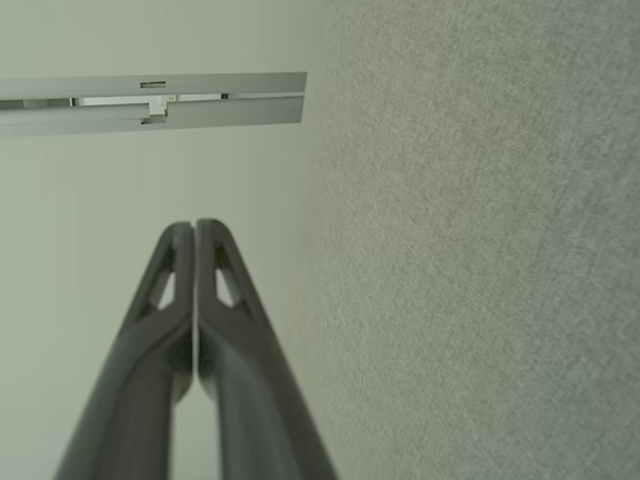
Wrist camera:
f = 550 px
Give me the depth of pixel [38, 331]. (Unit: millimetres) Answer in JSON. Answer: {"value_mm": 906}
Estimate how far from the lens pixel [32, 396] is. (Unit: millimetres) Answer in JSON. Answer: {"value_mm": 995}
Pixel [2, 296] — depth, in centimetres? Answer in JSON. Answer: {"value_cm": 84.2}
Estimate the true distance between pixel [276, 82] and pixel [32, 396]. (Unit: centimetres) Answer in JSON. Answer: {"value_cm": 76.0}
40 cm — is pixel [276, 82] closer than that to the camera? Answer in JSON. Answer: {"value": false}
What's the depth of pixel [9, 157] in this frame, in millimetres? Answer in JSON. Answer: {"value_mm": 707}
